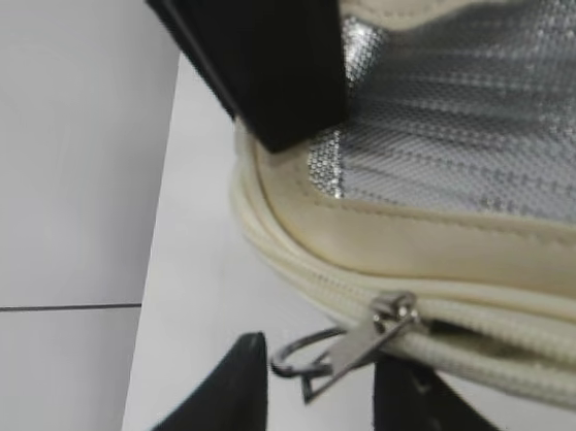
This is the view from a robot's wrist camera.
To aim the arm at the zipper @ 572,365, jog it 39 mm to the right and 28 mm up.
